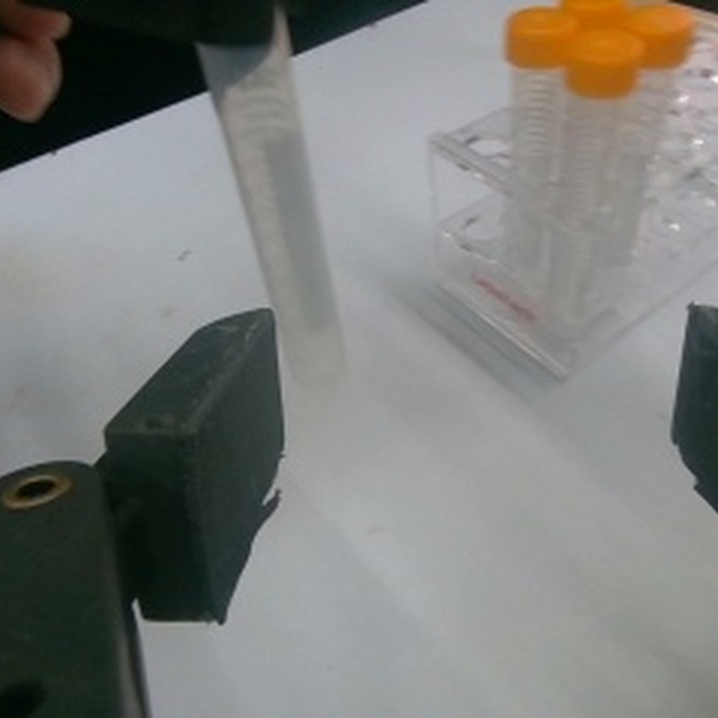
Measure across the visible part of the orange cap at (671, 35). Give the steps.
Actual span ≈ 1.5 cm
Endpoints: (638, 35), (692, 35)
Span in pixels = 692 − 638 = 54 px
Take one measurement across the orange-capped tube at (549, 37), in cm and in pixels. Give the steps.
Actual span ≈ 1.9 cm
Endpoints: (507, 37), (572, 37)
Span in pixels = 572 − 507 = 65 px
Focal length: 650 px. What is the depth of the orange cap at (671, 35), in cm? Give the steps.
Distance from the camera = focal length × actual span ÷ span in pixels = 650 × 1.5 ÷ 54 = 18.1 cm
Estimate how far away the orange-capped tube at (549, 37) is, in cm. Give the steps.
Distance from the camera = focal length × actual span ÷ span in pixels = 650 × 1.9 ÷ 65 = 19.0 cm
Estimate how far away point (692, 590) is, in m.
0.197
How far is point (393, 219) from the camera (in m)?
0.330
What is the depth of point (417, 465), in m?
0.233
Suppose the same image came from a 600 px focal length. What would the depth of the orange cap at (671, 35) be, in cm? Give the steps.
Distance from the camera = focal length × actual span ÷ span in pixels = 600 × 1.5 ÷ 54 = 16.7 cm
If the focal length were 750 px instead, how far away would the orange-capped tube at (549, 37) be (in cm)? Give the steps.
Distance from the camera = focal length × actual span ÷ span in pixels = 750 × 1.9 ÷ 65 = 21.9 cm
